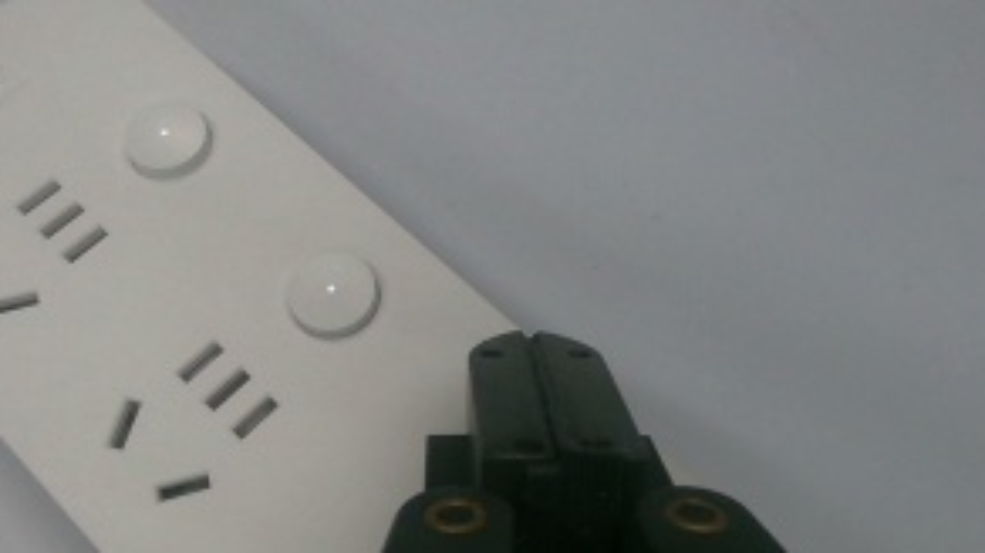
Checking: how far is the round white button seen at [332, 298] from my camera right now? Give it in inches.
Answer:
4.5 in
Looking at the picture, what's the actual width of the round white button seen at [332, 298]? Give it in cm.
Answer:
1.4 cm
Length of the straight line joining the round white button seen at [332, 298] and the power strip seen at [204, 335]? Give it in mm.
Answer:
21 mm
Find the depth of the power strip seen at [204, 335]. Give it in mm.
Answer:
114 mm
